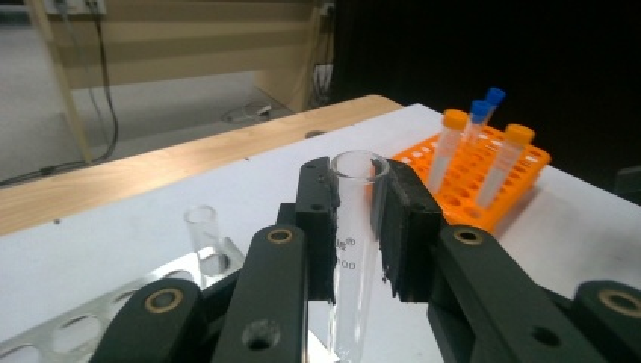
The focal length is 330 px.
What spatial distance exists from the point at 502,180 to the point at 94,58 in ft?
4.77

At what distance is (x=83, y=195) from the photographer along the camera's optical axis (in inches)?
13.78

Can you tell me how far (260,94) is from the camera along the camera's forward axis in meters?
2.24

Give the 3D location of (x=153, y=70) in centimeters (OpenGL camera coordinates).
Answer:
(-71.7, 47.9, -140.3)

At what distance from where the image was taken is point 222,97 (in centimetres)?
213.4

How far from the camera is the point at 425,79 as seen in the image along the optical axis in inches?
51.72

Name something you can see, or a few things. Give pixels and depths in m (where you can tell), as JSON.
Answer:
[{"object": "clear open glass tube", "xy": [353, 250]}, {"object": "blue cap", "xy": [493, 100], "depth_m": 0.357}, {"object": "orange cap", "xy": [455, 118], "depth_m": 0.284}, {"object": "metal rack", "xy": [74, 324], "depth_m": 0.159}]

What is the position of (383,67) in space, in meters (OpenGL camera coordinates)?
(0.283, 0.513, -1.472)

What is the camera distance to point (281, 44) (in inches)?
68.50

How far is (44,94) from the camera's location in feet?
6.17

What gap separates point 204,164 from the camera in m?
0.43

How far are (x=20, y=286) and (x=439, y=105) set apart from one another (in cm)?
131.6

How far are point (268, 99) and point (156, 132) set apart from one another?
0.77m

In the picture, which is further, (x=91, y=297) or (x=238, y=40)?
(x=238, y=40)

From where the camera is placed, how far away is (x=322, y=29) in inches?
70.68

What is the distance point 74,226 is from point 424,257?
1.063 ft

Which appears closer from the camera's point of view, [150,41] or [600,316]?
[600,316]

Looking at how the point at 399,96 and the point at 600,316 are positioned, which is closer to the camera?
the point at 600,316
